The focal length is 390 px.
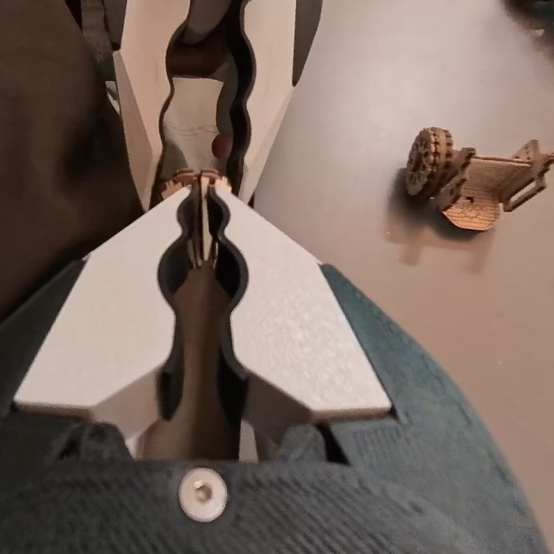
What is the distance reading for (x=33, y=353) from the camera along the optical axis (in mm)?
68

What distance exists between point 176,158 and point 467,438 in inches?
7.86

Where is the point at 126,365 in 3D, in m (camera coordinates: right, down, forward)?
(-0.027, 0.015, 0.069)

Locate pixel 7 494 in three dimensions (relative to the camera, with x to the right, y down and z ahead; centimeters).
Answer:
(-3.4, 2.7, 4.9)

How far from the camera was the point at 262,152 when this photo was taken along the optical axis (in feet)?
0.558

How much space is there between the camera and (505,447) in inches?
7.59

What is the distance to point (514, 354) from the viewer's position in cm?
20.4

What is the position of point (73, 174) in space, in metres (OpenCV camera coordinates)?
(-0.109, -0.055, 0.188)

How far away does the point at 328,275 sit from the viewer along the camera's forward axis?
0.096 m

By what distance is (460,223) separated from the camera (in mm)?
209

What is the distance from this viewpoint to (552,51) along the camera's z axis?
0.840 ft

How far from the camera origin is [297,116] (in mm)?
231

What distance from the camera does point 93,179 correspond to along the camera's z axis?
7.79 inches

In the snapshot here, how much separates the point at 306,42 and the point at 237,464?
0.171m

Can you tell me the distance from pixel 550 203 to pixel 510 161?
0.051m
